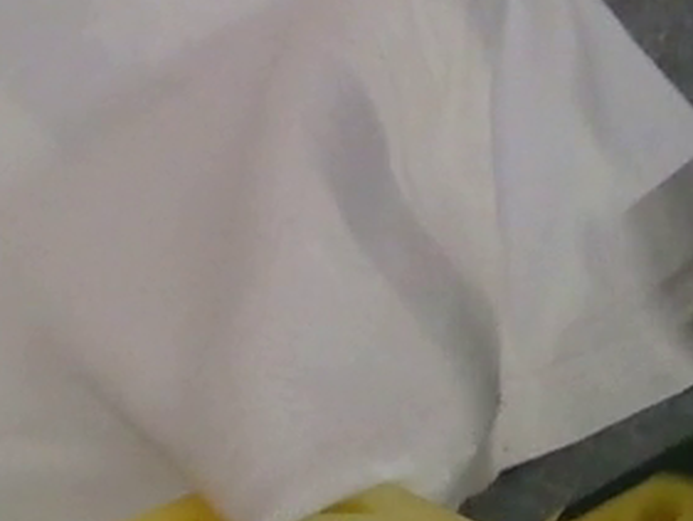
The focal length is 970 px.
In the real scene, pixel 674,211 and pixel 506,6 are separated by 0.24 metres, point to point.
The camera sees pixel 674,211 at a depth of 0.16 metres.
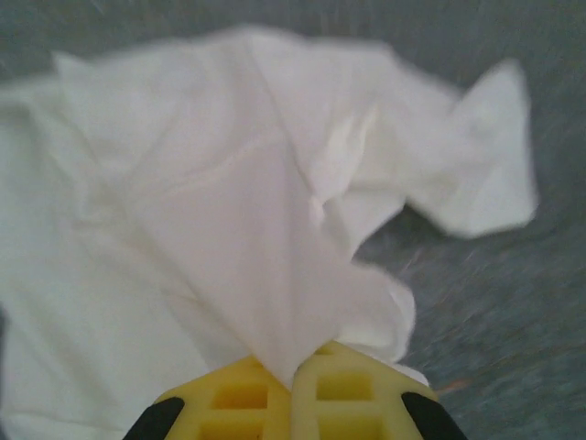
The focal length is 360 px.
In the real scene, pixel 128,225 and pixel 148,189 are separated by 0.03 metres, point to point.
The camera sees pixel 529,327 at a depth of 0.27 metres.
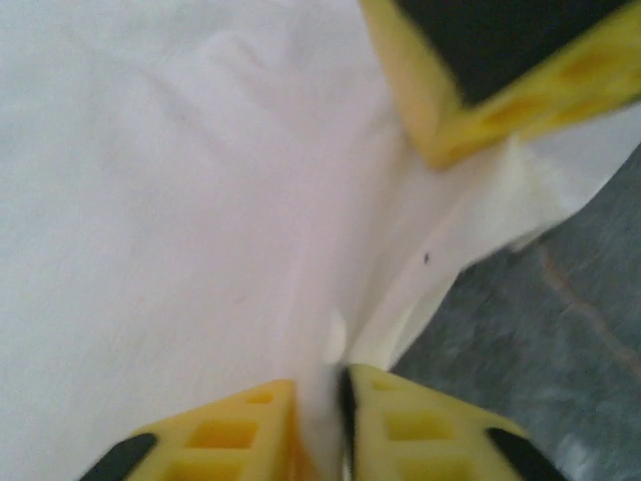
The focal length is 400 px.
In the real scene, pixel 42,129 and pixel 187,20 are separated by 0.09 metres, point to point.
The camera sees pixel 187,20 at a depth of 0.20 metres.
